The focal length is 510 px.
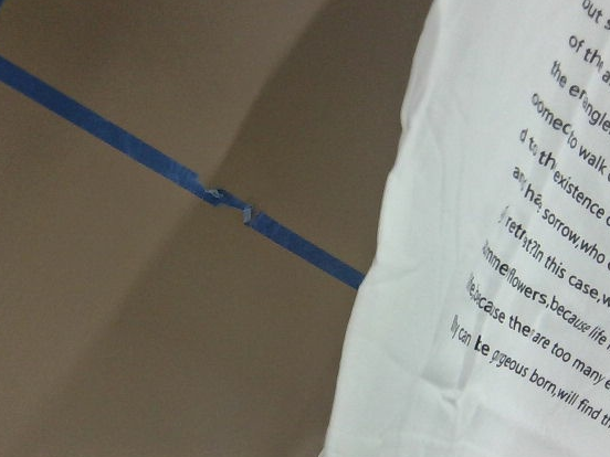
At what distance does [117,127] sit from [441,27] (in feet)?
0.545

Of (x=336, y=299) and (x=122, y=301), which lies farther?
(x=336, y=299)

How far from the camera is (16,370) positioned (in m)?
0.256

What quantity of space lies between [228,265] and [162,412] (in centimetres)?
8.8

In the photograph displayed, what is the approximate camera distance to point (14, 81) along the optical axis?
23.9cm

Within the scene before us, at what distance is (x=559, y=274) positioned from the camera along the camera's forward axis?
288 millimetres

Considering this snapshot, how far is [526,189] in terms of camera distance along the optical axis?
27.8 cm

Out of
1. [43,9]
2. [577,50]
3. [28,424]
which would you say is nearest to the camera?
[43,9]

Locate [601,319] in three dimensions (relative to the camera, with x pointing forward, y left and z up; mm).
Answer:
(298, -169, -52)

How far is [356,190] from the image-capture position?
0.952 ft

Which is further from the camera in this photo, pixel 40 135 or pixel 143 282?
pixel 143 282

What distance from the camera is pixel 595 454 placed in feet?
0.997

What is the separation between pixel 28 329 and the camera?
0.256 metres

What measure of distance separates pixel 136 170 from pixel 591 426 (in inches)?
11.61

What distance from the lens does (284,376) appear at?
293 mm

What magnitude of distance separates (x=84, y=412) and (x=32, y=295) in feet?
0.222

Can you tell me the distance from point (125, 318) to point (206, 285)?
0.149 feet

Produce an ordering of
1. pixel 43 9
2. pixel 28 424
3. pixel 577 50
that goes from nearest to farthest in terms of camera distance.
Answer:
pixel 43 9, pixel 28 424, pixel 577 50

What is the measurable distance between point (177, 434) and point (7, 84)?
19.9 cm

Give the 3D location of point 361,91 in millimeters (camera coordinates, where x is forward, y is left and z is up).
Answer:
(282, -31, 75)

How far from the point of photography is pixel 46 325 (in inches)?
10.16

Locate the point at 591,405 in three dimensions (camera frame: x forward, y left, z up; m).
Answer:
(0.302, -0.167, -0.103)

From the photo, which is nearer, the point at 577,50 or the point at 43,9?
the point at 43,9
